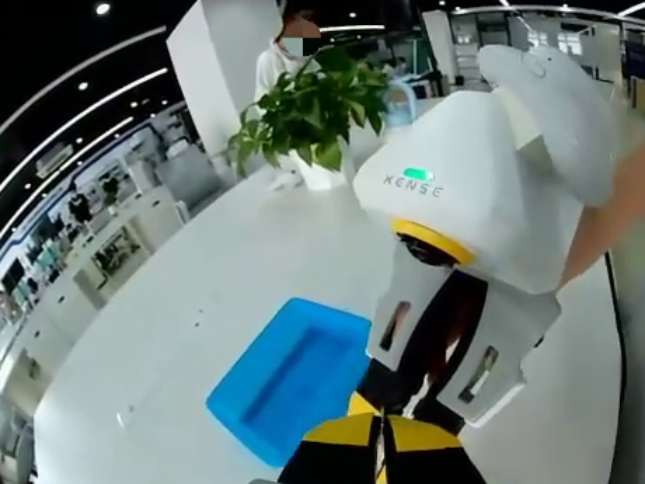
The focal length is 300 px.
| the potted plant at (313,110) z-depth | 55 cm |
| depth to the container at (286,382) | 32 cm |
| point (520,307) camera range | 10 cm |
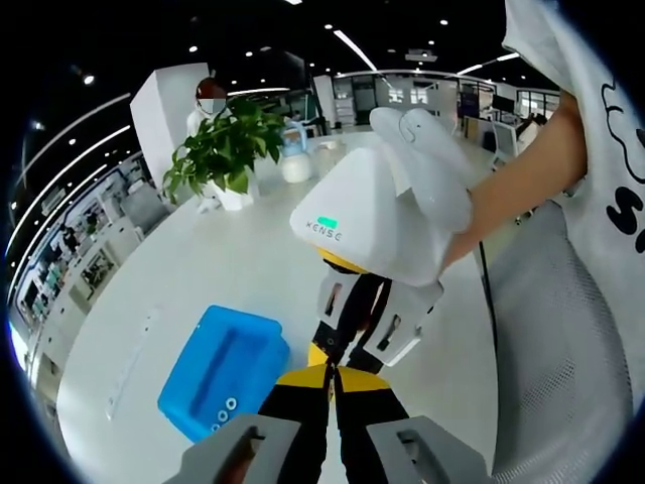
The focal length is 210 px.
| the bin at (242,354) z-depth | 26 cm |
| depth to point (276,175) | 79 cm |
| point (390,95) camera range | 371 cm |
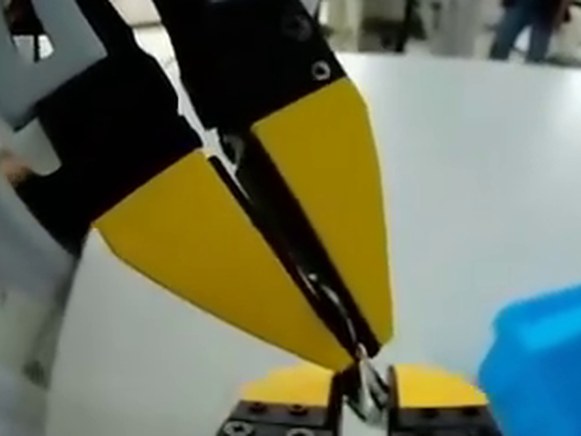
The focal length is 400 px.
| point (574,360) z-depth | 21 cm |
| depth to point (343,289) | 8 cm |
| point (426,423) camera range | 8 cm |
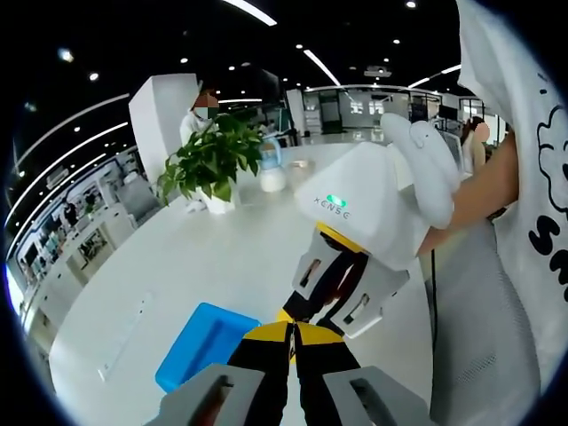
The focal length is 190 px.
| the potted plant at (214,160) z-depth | 46 cm |
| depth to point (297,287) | 17 cm |
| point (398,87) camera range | 344 cm |
